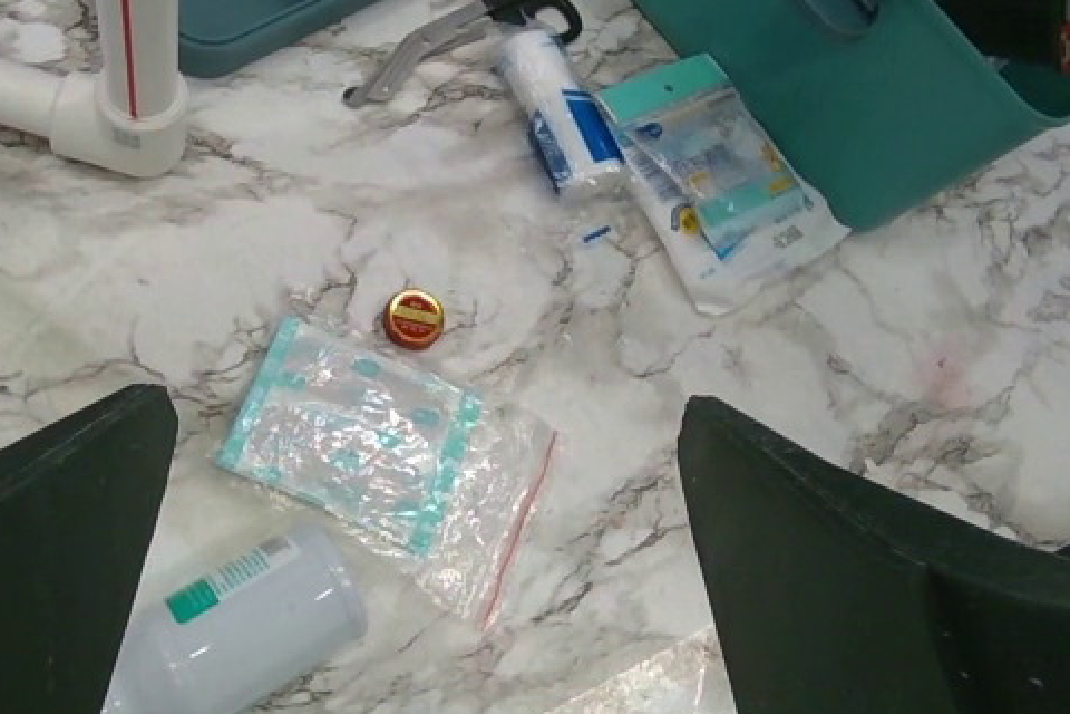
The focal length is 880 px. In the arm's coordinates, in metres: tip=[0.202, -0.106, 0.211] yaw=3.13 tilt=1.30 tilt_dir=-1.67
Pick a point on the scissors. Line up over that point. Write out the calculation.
Scissors: at (509, 1)
Going straight down, the gripper lands at: (289, 550)
Offset right in the picture: about 0.096 m
Offset up in the picture: about 0.287 m
Picture right, in the arm's axes = (cos(yaw), sin(yaw)) = (cos(3.13), sin(3.13)) = (-1.000, 0.012)
Picture up, in the arm's axes = (-sin(yaw), cos(yaw)) = (-0.012, -1.000)
Move = offset right * picture right + offset up * picture up = 0.096 * (-1.000, 0.012) + 0.287 * (-0.012, -1.000) = (-0.099, -0.286) m
Target = tip + move = (0.202, -0.106) + (-0.099, -0.286) = (0.103, -0.392) m
Distance to move = sqrt((-0.099)^2 + (-0.286)^2) = 0.303 m
Already lined up (within 0.02 m)? 0.303 >= 0.02, so no
